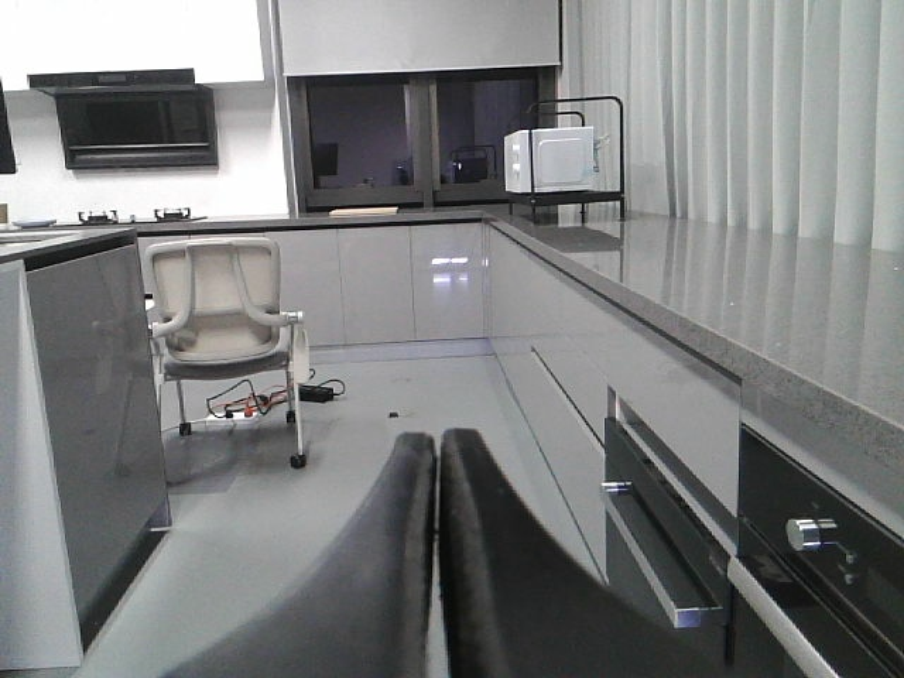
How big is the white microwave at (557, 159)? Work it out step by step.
True size ≈ 36.8 cm
Edges: (504, 162), (594, 157)
Size in pixels = √((594 - 504)² + (162 - 157)²) = 90 px
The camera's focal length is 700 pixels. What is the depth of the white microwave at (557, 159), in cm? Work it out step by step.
Distance = focal length × true size / size in pixels = 700 × 36.8 / 90 = 286.2 cm
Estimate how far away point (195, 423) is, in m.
3.056
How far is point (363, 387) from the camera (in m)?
3.475
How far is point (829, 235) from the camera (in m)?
1.751
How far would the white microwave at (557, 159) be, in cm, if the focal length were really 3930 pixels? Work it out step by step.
Distance = focal length × true size / size in pixels = 3930 × 36.8 / 90 = 1606.9 cm
